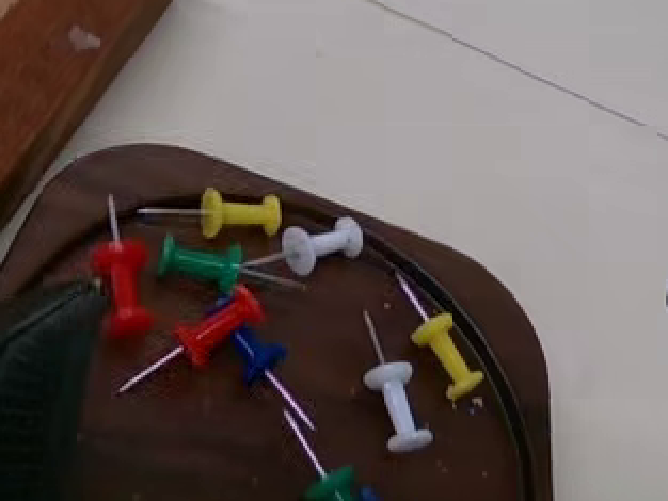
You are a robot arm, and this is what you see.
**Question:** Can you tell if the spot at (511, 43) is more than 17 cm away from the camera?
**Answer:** Yes.

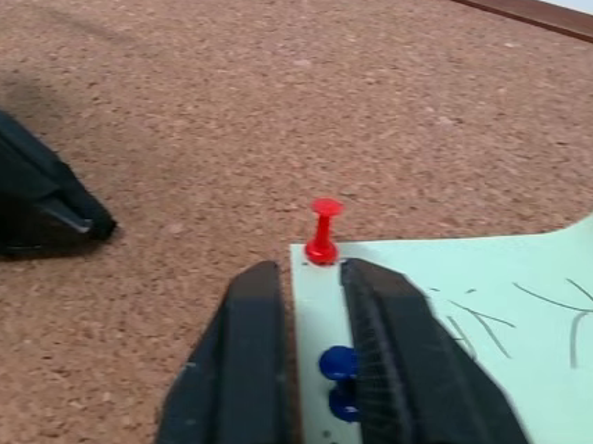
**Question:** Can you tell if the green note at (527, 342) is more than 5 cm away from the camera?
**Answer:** Yes.

